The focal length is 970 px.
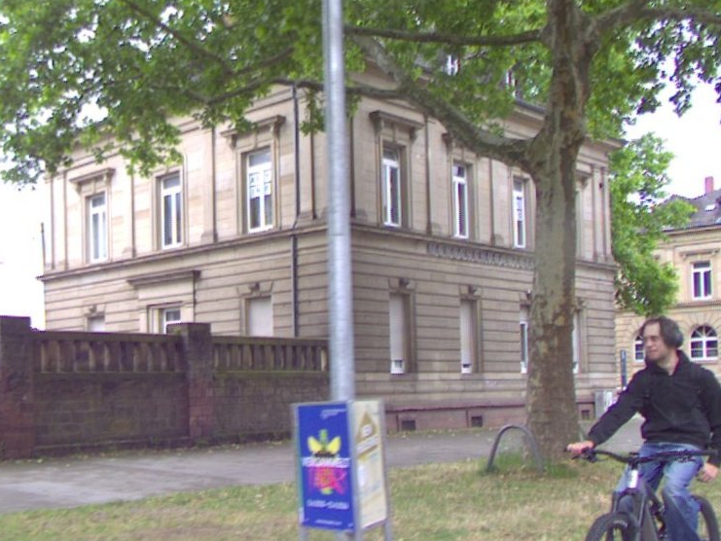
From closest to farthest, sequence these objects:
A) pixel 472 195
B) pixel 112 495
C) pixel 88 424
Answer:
pixel 112 495
pixel 88 424
pixel 472 195

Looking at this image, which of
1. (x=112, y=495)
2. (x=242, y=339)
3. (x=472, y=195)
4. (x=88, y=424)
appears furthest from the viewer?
(x=472, y=195)

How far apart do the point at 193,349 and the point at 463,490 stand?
916 centimetres

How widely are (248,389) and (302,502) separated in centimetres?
1489

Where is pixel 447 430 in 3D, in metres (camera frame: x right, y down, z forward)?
(2.27, 4.19, 27.17)

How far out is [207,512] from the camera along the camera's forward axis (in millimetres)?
10435

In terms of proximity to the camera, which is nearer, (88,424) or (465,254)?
(88,424)

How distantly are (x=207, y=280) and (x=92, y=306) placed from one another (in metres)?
5.29

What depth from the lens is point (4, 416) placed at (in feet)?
53.9

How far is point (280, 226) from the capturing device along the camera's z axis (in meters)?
26.2

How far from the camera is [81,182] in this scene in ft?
104

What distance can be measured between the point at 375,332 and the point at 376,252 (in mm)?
2011

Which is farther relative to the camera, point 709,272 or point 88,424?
point 709,272

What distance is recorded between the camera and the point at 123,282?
98.1 ft

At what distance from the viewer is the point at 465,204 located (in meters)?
30.7

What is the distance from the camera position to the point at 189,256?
28.1 meters

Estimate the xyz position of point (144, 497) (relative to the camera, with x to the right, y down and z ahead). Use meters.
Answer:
(-2.59, 2.66, 11.42)

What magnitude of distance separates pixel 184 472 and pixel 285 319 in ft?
36.3

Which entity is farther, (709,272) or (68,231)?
(709,272)

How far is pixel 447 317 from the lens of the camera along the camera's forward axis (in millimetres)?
28526

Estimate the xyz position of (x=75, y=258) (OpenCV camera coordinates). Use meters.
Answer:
(-9.53, -0.49, 31.71)

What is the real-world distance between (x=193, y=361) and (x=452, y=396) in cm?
1018

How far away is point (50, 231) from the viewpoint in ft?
107
